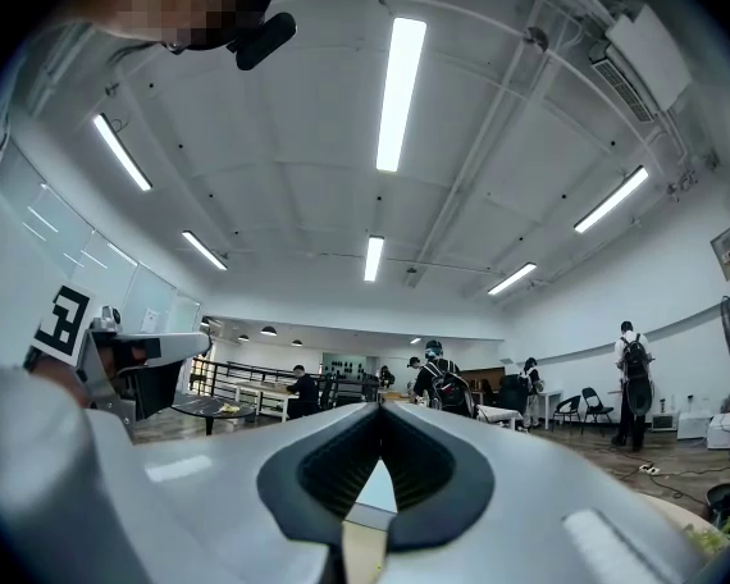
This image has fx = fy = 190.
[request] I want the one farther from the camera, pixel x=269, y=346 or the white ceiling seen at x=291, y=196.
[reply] Pixel x=269, y=346 is the more distant one.
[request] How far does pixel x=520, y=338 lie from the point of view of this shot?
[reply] I'd estimate 394.9 centimeters.
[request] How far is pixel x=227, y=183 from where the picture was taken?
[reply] Around 267.9 centimeters.
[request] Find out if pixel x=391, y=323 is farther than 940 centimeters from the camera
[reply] no
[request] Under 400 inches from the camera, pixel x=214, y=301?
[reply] yes
